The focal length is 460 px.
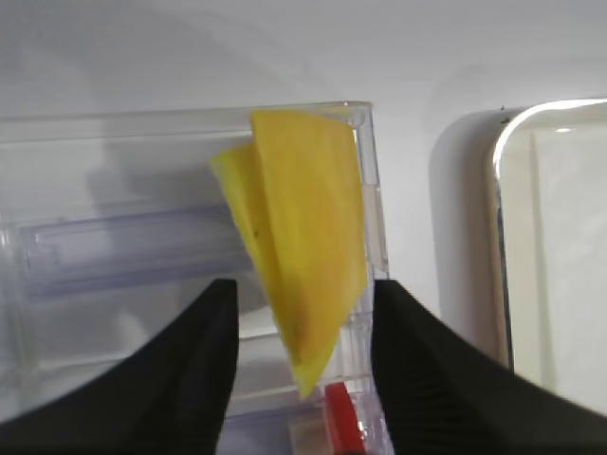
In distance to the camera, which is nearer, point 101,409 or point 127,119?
point 101,409

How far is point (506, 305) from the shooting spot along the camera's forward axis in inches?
9.30

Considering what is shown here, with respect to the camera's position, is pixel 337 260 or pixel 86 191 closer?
pixel 337 260

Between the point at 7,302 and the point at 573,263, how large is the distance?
285 mm

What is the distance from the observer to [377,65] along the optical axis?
0.747 ft

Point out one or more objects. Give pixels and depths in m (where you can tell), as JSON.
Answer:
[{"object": "clear bin", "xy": [114, 256]}, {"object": "cheese", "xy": [303, 246], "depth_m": 0.159}]

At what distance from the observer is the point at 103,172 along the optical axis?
223mm

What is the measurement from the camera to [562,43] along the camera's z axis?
9.21 inches

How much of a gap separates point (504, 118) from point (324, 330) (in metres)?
0.146

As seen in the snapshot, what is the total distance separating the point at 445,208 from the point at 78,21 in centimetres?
19.7

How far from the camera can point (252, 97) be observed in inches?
8.84

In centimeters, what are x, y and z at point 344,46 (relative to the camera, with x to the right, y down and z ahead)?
(1.9, -7.7, 22.6)

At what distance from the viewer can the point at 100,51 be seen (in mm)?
217

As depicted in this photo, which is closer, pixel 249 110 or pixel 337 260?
pixel 337 260

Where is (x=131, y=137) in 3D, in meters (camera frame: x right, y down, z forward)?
(-0.082, -0.032, 0.222)

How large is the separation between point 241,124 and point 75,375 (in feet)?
0.486

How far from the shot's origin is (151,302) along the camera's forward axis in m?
0.231

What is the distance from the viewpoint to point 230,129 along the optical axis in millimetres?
225
